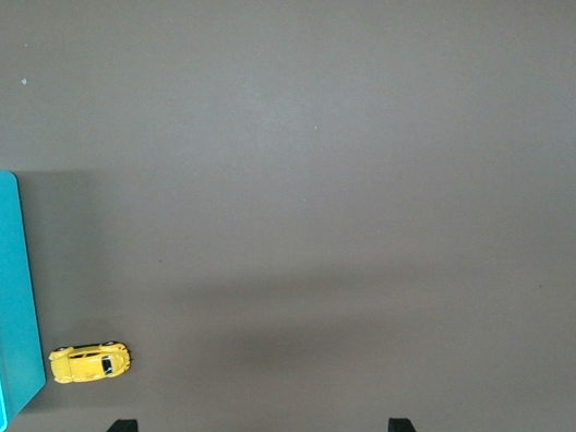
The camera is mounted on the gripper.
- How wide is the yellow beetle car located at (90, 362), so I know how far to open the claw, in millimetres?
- The yellow beetle car located at (90, 362) has a width of 48 millimetres.
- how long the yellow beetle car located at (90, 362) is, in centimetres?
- The object referred to as the yellow beetle car located at (90, 362) is roughly 10.7 centimetres long.
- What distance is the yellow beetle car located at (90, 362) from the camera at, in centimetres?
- The camera sees the yellow beetle car located at (90, 362) at a depth of 55.9 centimetres.
